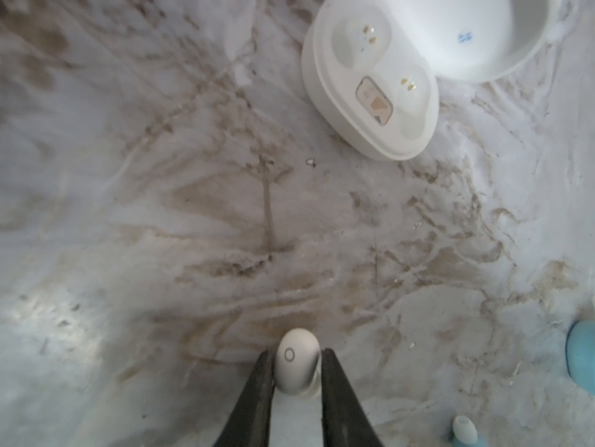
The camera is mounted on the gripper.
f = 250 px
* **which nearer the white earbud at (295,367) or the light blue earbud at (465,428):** The white earbud
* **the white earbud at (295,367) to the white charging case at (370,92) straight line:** 9 cm
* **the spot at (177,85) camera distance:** 8 cm
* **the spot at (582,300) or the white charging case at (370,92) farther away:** The spot at (582,300)
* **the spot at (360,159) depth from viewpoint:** 11 cm
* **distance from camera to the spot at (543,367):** 19 cm
